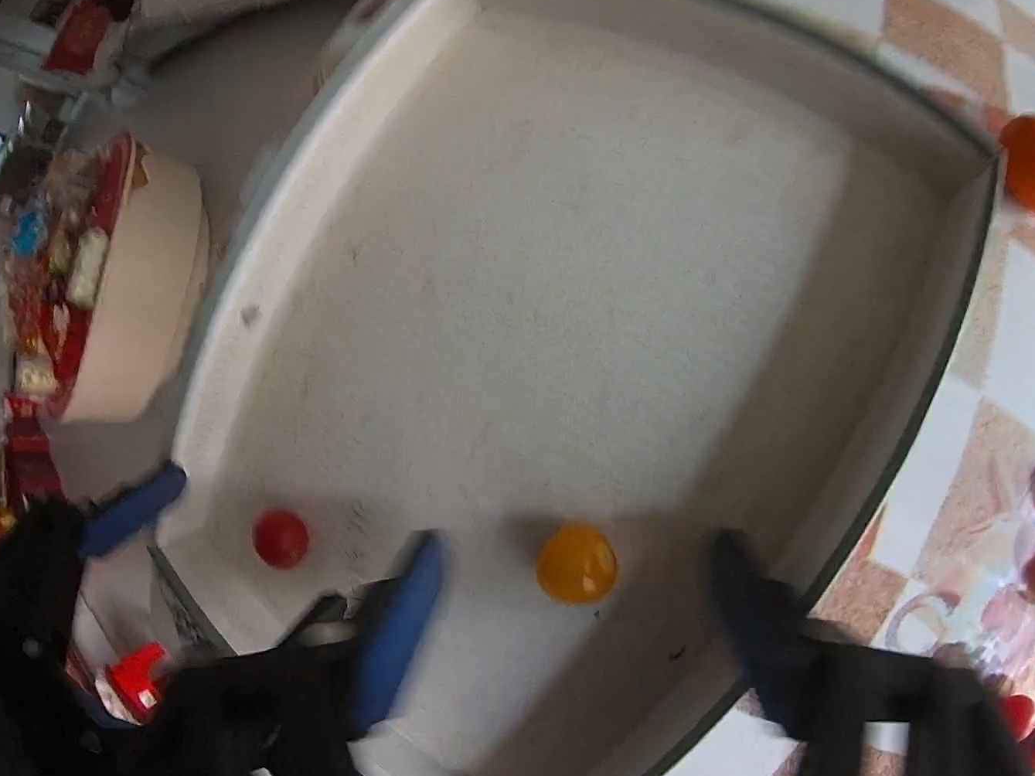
* **width of the small yellow-orange fruit near (577,563):** 2.3 cm
* **distance from camera to the small yellow-orange fruit near (577,563):** 12.3 cm
